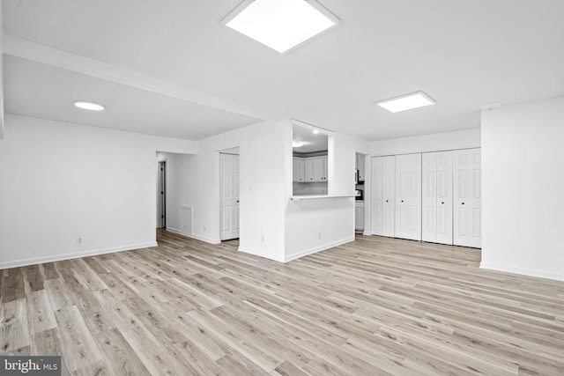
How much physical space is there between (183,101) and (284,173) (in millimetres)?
1879

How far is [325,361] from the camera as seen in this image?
6.11 feet

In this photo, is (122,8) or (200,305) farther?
(200,305)

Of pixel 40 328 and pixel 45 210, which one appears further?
pixel 45 210

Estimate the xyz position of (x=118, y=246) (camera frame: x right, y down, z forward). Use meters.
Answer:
(-3.22, 1.14, 5.16)

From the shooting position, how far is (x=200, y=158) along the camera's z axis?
627 centimetres

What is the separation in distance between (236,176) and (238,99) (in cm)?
299

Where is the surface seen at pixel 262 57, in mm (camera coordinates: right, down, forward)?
(-185, -1218, 2451)

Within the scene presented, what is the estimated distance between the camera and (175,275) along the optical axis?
372 cm

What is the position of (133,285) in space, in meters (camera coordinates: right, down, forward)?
(-1.87, 1.23, 3.30)

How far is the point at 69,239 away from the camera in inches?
181

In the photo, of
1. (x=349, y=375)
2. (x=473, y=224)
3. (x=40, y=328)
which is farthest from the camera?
(x=473, y=224)

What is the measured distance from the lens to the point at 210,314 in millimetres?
2547

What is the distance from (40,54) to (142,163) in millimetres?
3418

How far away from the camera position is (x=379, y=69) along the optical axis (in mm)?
2705

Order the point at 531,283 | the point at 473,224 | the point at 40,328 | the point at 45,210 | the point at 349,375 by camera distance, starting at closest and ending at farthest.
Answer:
the point at 349,375
the point at 40,328
the point at 531,283
the point at 45,210
the point at 473,224

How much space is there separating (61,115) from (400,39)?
4924 mm

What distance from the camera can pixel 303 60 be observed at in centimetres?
250

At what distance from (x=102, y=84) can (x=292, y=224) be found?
10.7ft

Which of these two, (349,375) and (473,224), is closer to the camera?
(349,375)

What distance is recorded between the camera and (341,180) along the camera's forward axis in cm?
583

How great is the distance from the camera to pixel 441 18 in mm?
1905

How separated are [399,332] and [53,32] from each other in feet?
12.2
